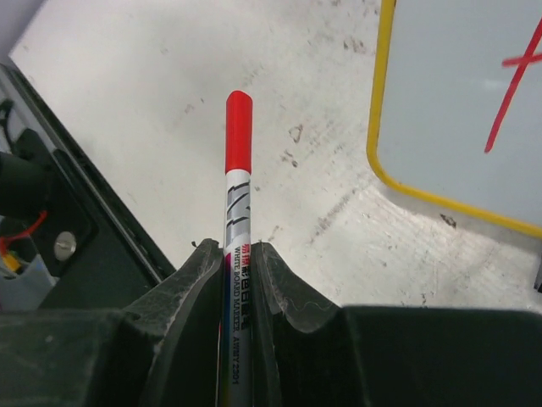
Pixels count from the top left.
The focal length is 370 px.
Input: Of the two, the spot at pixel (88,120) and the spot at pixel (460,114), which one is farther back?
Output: the spot at pixel (88,120)
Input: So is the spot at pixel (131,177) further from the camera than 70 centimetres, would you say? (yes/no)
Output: no
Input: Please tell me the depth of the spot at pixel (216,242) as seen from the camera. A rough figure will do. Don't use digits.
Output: fourteen centimetres
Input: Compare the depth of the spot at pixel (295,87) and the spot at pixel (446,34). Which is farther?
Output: the spot at pixel (295,87)
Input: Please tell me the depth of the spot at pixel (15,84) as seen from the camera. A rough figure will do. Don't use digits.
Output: forty-eight centimetres
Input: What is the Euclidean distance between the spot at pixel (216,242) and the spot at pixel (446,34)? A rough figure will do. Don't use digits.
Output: thirteen centimetres
